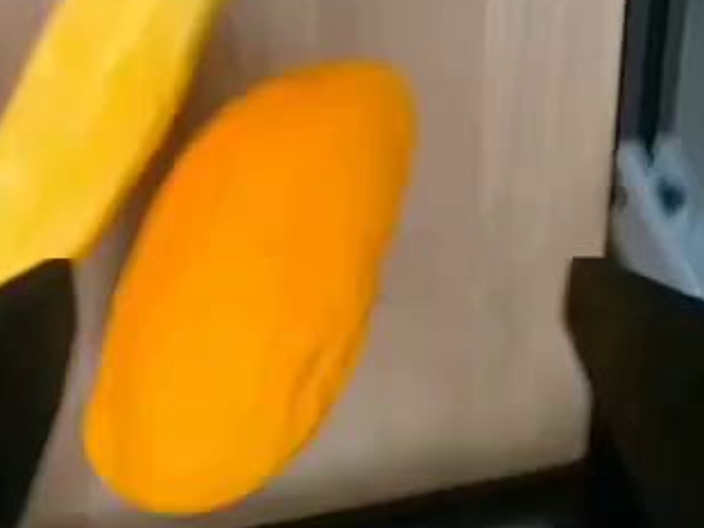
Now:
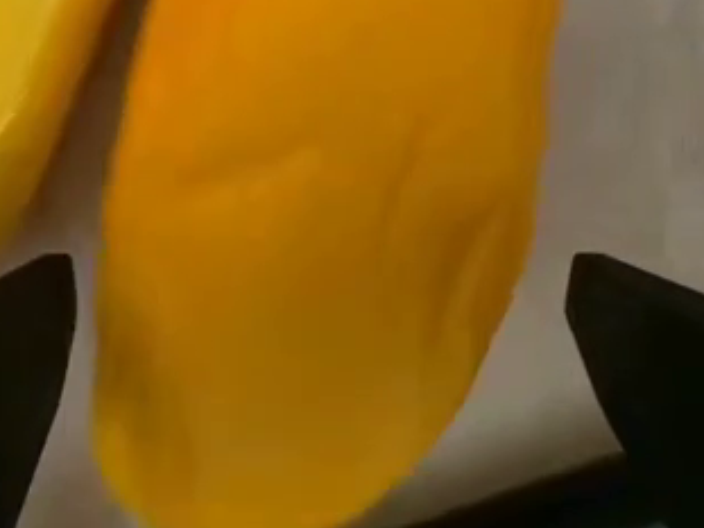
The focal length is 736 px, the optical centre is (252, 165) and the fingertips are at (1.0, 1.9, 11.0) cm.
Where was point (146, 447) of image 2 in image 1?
[119, 438]
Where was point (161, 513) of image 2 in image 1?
[125, 480]
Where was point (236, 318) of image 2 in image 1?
[183, 374]
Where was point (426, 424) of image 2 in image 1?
[279, 457]
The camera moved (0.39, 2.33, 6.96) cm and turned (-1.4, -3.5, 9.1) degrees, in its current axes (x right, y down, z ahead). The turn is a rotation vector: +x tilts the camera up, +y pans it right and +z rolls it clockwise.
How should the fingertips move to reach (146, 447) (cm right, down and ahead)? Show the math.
Same point in image 1: (119, 438)
Lens distortion: small
Corrected for the turn = (119, 438) rotated by (1.4, 3.5, -9.1) degrees = (208, 430)
Parallax in x = 208 - 146 = 62 px
Pixels from centre = 208 - 252 = -44 px
Depth = (focal length * move right - pixels from centre * move ahead) / parallax = (736 * 0.39 - (-44) * 6.96) / 62 = (287.04 - (-306.24)) / 62 = 593.28 / 62 = 9.6 cm
Right of the camera = (x - centre x) * depth / focal length = (146 - 252) * 9.6 / 736 = -1.4 cm
Down from the camera = (y - centre y) * depth / focal length = (447 - 165) * 9.6 / 736 = 3.7 cm
Offset = (right, down, depth) - fingertips = (-1.4, 3.7, 9.6) - (1.0, 1.9, 11.0) = (-2.4, 1.8, -1.4) cm
Between the fingers? maybe
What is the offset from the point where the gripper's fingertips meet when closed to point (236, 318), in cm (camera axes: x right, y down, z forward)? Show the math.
Same point in image 1: (183, 374)
Lens distortion: small
Corrected for the turn = (183, 374) rotated by (1.4, 3.5, -9.1) degrees = (260, 359)
Parallax in y = 359 - 318 = 41 px
Pixels from centre = 359 - 165 = 194 px
Depth = (focal length * move down - pixels from centre * move ahead) / parallax = (736 * 2.33 - 194 * 6.96) / 41 = (1714.88 - 1350.24) / 41 = 364.64 / 41 = 8.9 cm
Right of the camera = (x - centre x) * depth / focal length = (236 - 252) * 8.9 / 736 = -0.2 cm
Down from the camera = (y - centre y) * depth / focal length = (318 - 165) * 8.9 / 736 = 1.9 cm
Offset = (right, down, depth) - fingertips = (-0.2, 1.9, 8.9) - (1.0, 1.9, 11.0) = (-1.2, 0.0, -2.1) cm
Between the fingers? yes
